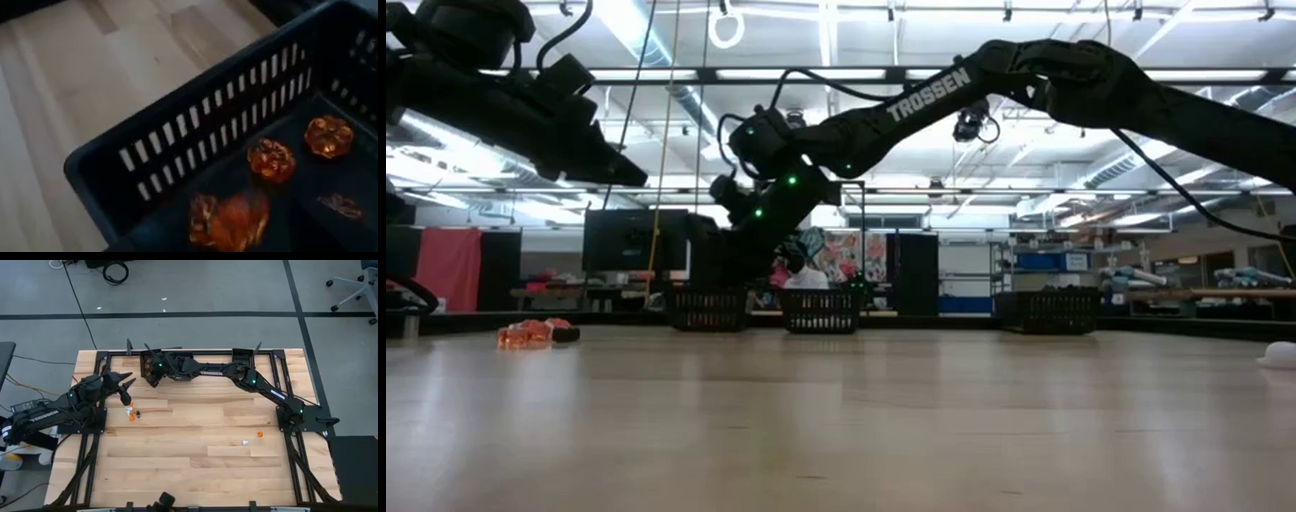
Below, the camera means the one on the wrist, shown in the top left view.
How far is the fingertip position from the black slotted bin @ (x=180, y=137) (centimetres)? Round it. 5 centimetres
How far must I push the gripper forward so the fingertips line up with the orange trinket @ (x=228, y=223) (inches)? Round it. 1 inch
